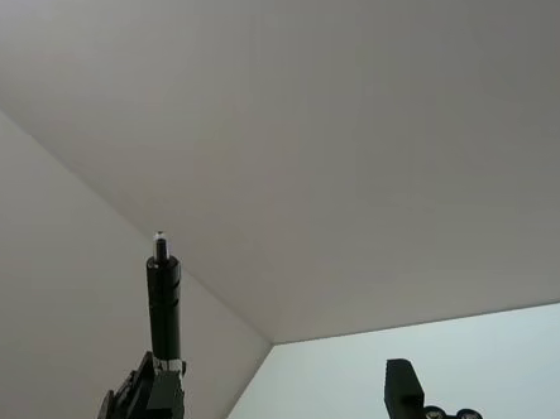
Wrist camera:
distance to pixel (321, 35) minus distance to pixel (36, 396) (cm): -31.7
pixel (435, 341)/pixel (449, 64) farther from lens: pixel (435, 341)
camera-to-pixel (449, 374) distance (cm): 53.3
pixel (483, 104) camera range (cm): 36.5
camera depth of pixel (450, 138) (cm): 40.2
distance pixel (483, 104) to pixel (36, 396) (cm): 70.7
